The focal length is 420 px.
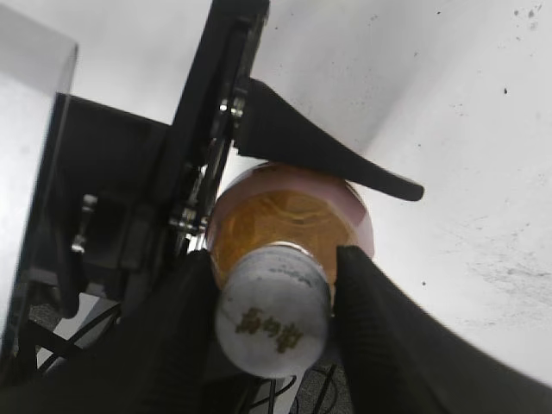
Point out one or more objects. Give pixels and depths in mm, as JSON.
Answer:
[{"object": "cap", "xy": [273, 322], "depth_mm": 103}]

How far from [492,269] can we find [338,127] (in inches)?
6.09

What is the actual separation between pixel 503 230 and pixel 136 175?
0.275m

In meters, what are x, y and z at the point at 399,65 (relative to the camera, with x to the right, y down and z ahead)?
(0.083, -0.086, 0.291)

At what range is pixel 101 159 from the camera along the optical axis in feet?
0.424

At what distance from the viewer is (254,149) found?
0.139 m

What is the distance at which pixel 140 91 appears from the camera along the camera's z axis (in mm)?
315

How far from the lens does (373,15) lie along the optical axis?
28.5 cm

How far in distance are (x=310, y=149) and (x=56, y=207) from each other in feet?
0.259

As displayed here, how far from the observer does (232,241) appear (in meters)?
0.137

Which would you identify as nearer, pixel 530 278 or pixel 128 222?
pixel 128 222

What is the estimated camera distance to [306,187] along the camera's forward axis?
0.473 ft

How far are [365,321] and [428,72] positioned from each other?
24.4cm

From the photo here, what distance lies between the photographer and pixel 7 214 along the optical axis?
7.2 centimetres

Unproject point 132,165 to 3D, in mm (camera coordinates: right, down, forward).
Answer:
(-44, -8, 129)

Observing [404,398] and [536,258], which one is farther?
[536,258]

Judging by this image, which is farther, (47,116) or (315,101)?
(315,101)

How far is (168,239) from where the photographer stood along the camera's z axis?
0.438 feet
